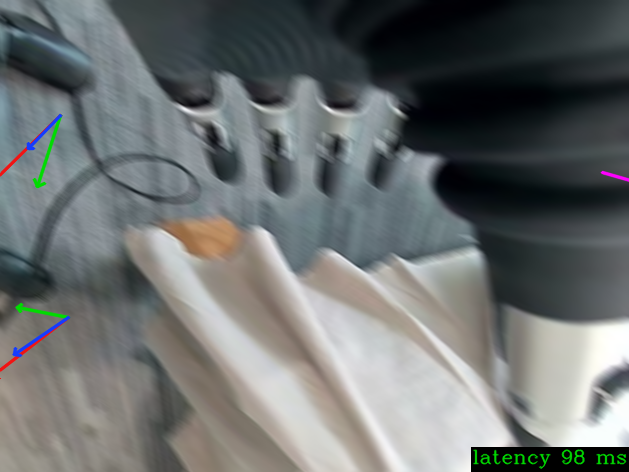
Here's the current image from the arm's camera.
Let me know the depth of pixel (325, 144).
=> Around 16.7 centimetres
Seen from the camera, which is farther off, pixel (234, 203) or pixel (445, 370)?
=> Pixel (234, 203)
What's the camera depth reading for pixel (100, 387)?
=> Around 74.0 centimetres
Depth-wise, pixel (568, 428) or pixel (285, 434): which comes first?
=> Pixel (568, 428)
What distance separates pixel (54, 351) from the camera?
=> Around 67.8 centimetres
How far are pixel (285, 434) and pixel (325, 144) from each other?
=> Around 26.7 centimetres
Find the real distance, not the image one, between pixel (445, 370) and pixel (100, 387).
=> Around 69.2 centimetres
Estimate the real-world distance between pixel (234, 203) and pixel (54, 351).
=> Around 42.9 centimetres
